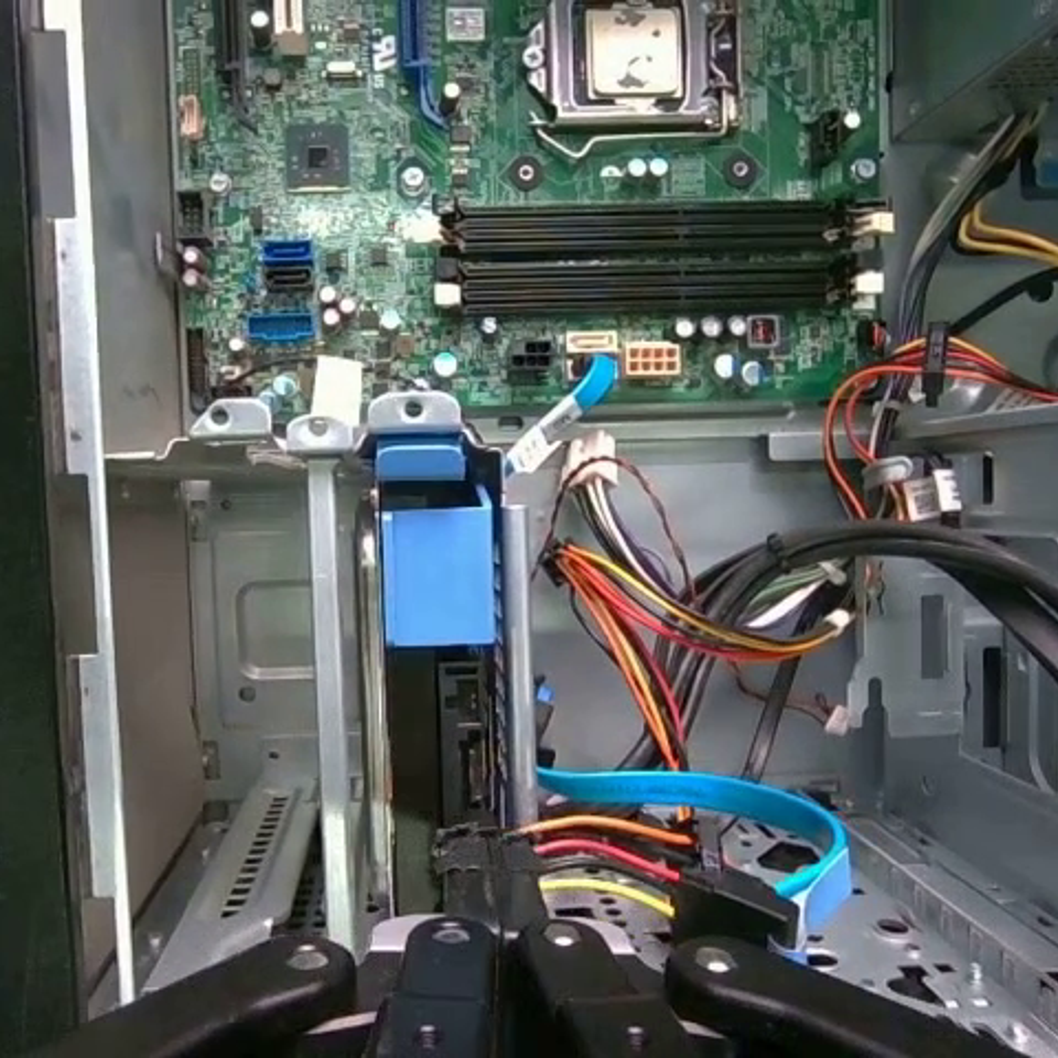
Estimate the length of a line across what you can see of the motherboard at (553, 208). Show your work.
True size ≈ 23.9 cm
Opposite edges: (177, 208), (878, 208)
Size in the image = 878 - 177 = 701 px
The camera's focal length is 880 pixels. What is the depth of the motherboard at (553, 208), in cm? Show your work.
Distance = focal length * true size / size in the image = 880 * 23.9 / 701 = 30.0 cm
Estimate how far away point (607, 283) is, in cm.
30.2
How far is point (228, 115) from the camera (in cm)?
30.1
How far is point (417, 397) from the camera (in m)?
0.165
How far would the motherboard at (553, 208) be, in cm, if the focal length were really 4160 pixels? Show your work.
Distance = focal length * true size / size in the image = 4160 * 23.9 / 701 = 141.8 cm
